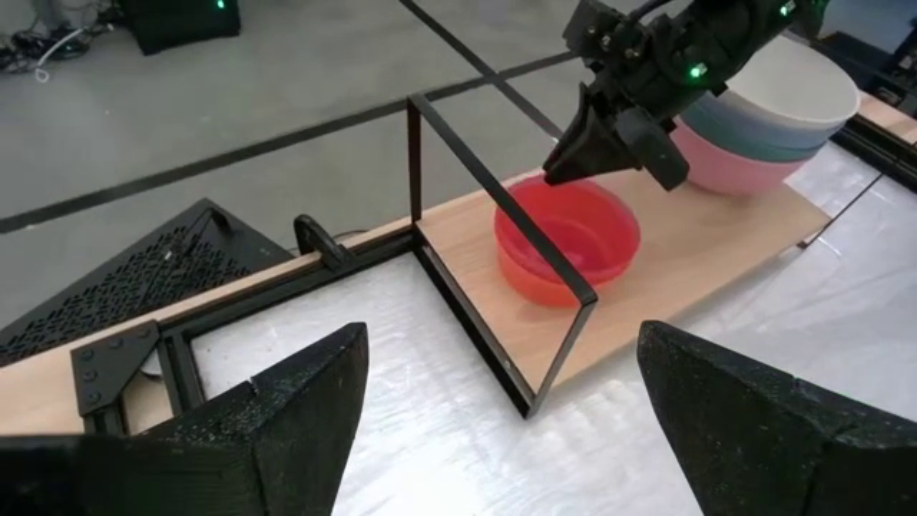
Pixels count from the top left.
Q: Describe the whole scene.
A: A camera with dark gripper fingers at its lower edges looks over a shiny, pale work surface with a black metal frame and light wood. Red and orange bowls sit on a wooden board, and a black robot arm with green lights reaches over them. More bowls in pink, blue-green and white are stacked at the right, and a grey floor shows beyond the table.
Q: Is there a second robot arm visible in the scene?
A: Yes, at the upper right.
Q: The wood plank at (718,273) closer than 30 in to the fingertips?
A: Yes
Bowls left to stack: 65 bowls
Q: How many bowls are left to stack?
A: 65 bowls
